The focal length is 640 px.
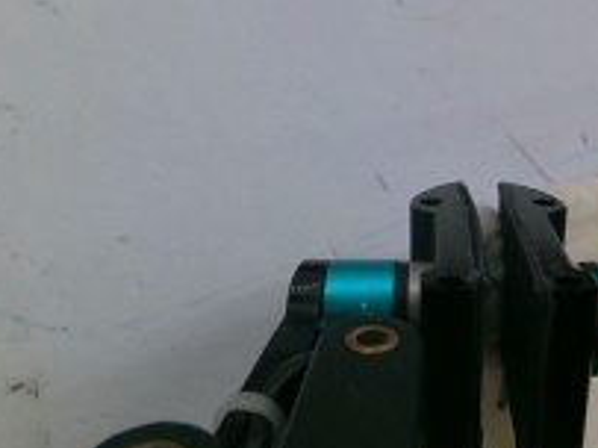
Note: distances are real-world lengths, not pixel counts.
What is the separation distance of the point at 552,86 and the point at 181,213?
115mm

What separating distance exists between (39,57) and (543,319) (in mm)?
136

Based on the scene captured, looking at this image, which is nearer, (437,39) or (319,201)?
(319,201)

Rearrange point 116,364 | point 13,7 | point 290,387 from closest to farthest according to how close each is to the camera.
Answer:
point 290,387 < point 116,364 < point 13,7

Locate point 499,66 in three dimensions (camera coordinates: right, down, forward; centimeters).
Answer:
(6.0, -4.7, 18.4)

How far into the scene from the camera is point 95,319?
0.128 m

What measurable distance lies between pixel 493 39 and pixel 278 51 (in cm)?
6.8

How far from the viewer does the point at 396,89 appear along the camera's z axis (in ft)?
0.565

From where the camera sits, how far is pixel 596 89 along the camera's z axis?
184mm

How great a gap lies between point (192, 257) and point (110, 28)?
0.070 m

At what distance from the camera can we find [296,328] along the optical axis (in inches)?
3.25

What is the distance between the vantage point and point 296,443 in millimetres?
57

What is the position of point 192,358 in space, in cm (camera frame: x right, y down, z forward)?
(-1.9, 2.5, 12.6)

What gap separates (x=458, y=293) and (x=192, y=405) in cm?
6.3

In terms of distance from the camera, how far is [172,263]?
0.447 ft

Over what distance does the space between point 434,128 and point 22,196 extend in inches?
3.81

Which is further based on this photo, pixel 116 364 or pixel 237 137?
pixel 237 137

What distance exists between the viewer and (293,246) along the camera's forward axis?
0.464 ft

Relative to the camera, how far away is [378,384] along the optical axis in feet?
0.208

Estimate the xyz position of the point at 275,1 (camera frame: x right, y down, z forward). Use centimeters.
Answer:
(-0.6, -6.4, 18.5)

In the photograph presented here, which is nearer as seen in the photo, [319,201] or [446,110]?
[319,201]

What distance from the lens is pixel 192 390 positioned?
0.123m

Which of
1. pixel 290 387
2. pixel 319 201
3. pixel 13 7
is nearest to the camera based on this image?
pixel 290 387
